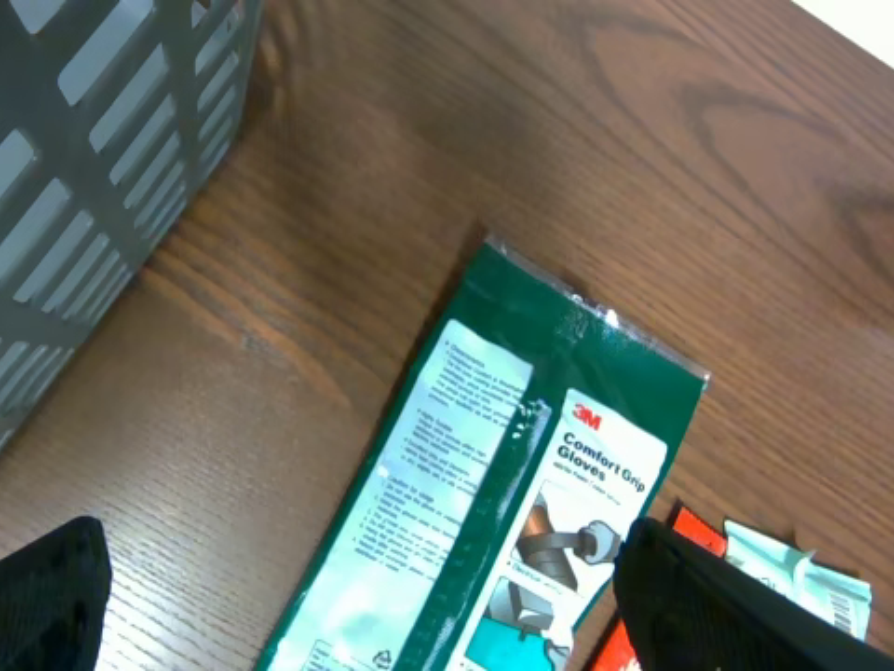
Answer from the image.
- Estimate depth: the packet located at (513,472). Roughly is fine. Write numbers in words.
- twenty-eight centimetres
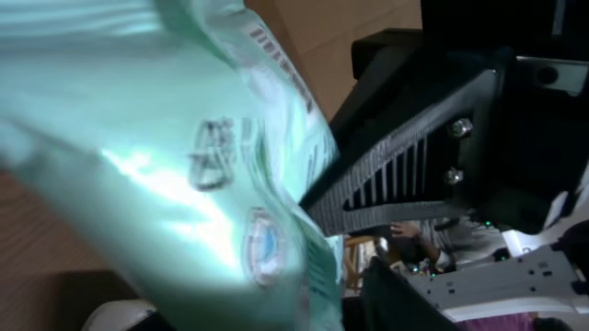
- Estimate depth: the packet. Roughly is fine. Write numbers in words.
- five centimetres
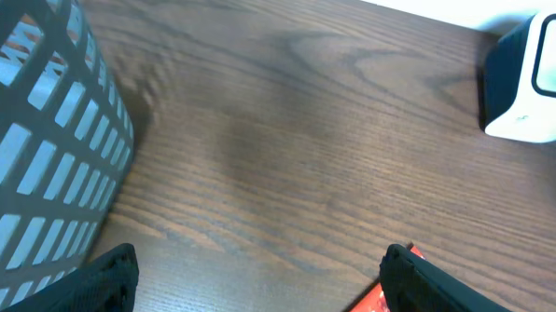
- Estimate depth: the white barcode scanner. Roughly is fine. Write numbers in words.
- thirty-one centimetres
